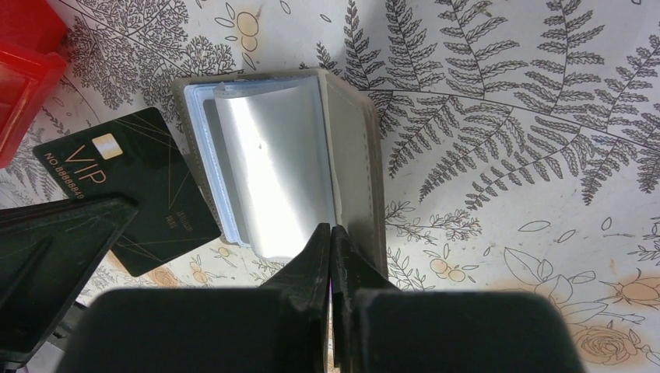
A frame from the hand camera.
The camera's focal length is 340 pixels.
Work out how far the black card at column 148, row 186 is from the camera's viewpoint.

6.8 in

Is the gap between the camera and point column 405, row 210 smaller than 3 in?

no

Estimate depth: point column 72, row 231.

6.2 in

